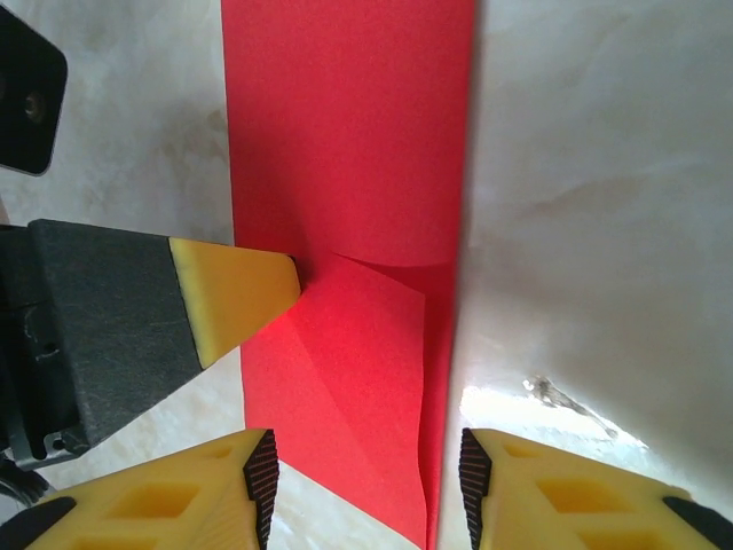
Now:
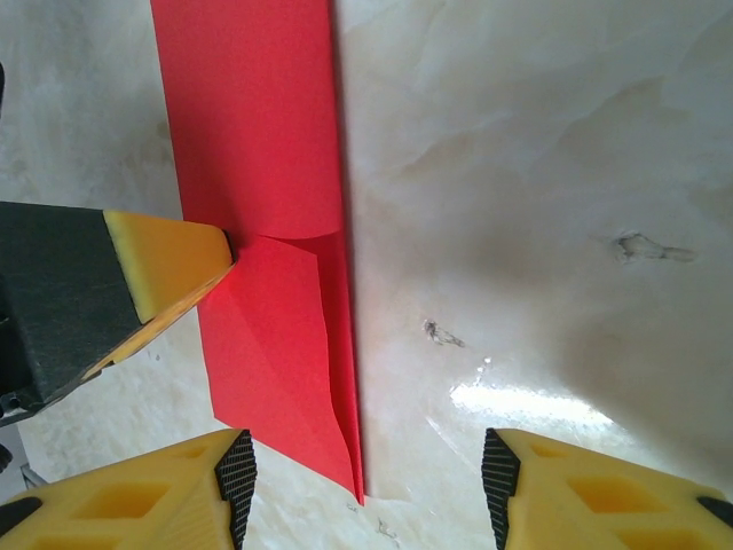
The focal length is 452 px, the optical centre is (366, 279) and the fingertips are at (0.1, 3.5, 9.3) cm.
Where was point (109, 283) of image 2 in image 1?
[170, 321]
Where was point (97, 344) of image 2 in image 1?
[153, 388]
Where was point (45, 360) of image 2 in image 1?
[95, 402]
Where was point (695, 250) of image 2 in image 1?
out of view
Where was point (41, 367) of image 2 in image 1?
[91, 410]
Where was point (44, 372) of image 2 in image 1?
[93, 416]
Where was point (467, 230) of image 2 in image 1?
[613, 287]
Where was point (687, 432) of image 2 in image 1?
out of view
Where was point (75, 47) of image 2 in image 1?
[111, 13]
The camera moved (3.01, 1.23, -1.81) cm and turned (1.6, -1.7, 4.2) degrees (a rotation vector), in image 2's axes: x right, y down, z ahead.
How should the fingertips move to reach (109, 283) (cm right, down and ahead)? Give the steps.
In image 1: (170, 321)
Lens distortion: small
With the camera's turn undone = (170, 321) rotated by (-1.6, 1.7, -4.2) degrees = (189, 347)
Shift in x = 189 - 109 = 80 px
Pixels from centre = 189 - 366 = -177 px
Depth = (focal length * move right - pixels from centre * move ahead) / shift = (452 * 3.01 - (-177) * (-1.81)) / 80 = (1360.52 - 320.37) / 80 = 1040.15 / 80 = 13.0 cm
Right of the camera = (x - centre x) * depth / focal length = (109 - 366) * 13.0 / 452 = -7.4 cm
Down from the camera = (y - centre y) * depth / focal length = (283 - 279) * 13.0 / 452 = 0.1 cm
From the fingertips = (right, down, depth) - fingertips = (-7.4, 0.1, 13.0) - (0.1, 3.5, 9.3) = (-7.5, -3.4, 3.7) cm
Between the fingers? no
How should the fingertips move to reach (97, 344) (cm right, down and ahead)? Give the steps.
In image 1: (153, 388)
Lens distortion: small
With the camera's turn undone = (153, 388) rotated by (-1.6, 1.7, -4.2) degrees = (177, 415)
Shift in x = 177 - 97 = 80 px
Pixels from centre = 177 - 366 = -189 px
Depth = (focal length * move right - pixels from centre * move ahead) / shift = (452 * 3.01 - (-189) * (-1.81)) / 80 = (1360.52 - 342.09) / 80 = 1018.43 / 80 = 12.7 cm
Right of the camera = (x - centre x) * depth / focal length = (97 - 366) * 12.7 / 452 = -7.6 cm
Down from the camera = (y - centre y) * depth / focal length = (344 - 279) * 12.7 / 452 = 1.8 cm
From the fingertips = (right, down, depth) - fingertips = (-7.6, 1.8, 12.7) - (0.1, 3.5, 9.3) = (-7.7, -1.7, 3.4) cm
Between the fingers? no
